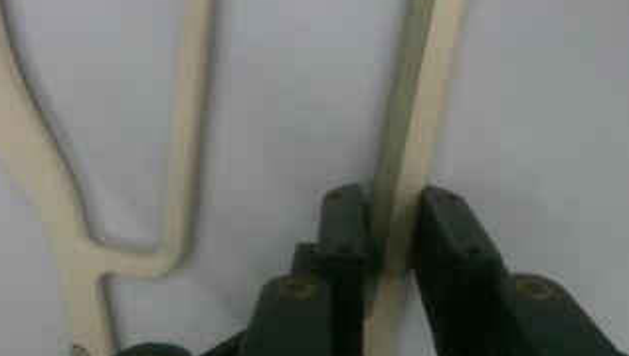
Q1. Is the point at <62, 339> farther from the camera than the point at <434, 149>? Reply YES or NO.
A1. YES

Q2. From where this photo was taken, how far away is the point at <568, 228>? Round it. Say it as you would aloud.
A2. ten centimetres

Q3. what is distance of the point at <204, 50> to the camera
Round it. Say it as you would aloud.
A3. eleven centimetres

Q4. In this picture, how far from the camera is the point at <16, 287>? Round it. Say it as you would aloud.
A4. eleven centimetres

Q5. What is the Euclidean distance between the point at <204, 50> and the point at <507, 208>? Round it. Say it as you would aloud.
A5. eight centimetres

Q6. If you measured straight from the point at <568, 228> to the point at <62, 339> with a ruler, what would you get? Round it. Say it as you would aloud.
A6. thirteen centimetres

